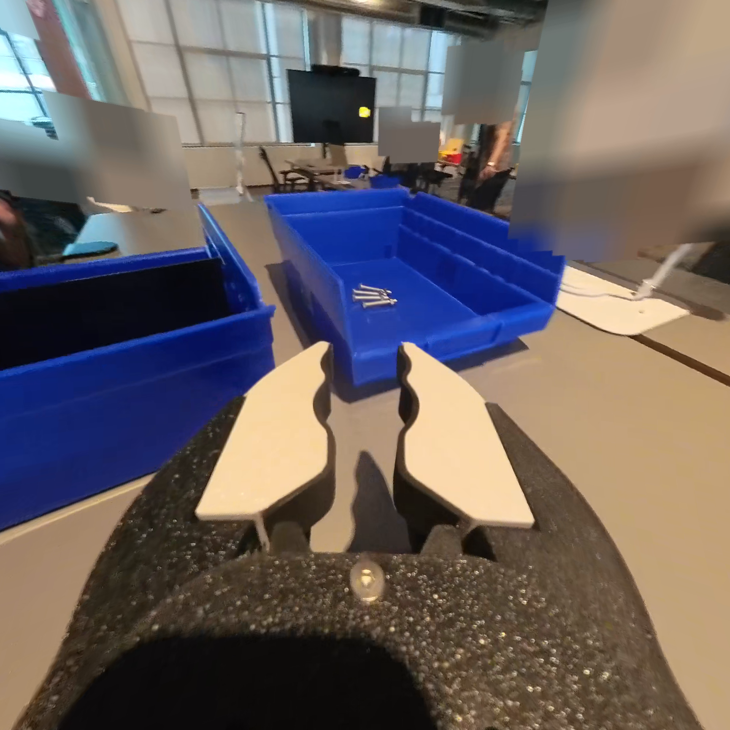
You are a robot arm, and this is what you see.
the spot at (330, 76) depth value (millimetres):
4869
the spot at (375, 441) depth (from camera) (millimetres):
223
less depth (the spot at (481, 328) vs the spot at (353, 7)):
spot at (481, 328)
estimated depth of the spot at (283, 664) (millimetres):
40
the spot at (608, 304) range from camera (millimetres):
393
the spot at (542, 351) depth from viewpoint (millimetres):
316
